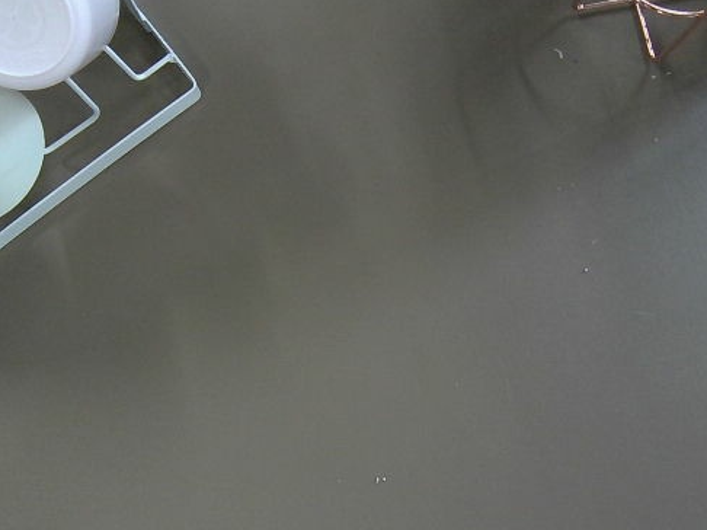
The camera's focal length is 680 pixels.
Question: Tell me the distance from the camera to point x=460, y=44. Tell me briefly.
Answer: Looks like 43.7 centimeters.

Question: Tell me the distance from the camera to point x=169, y=273. Tell me briefly.
Answer: Looks like 41.0 centimeters.

Question: Tell me the distance from the camera to point x=442, y=337. Tell me briefly.
Answer: Looks like 40.4 centimeters.

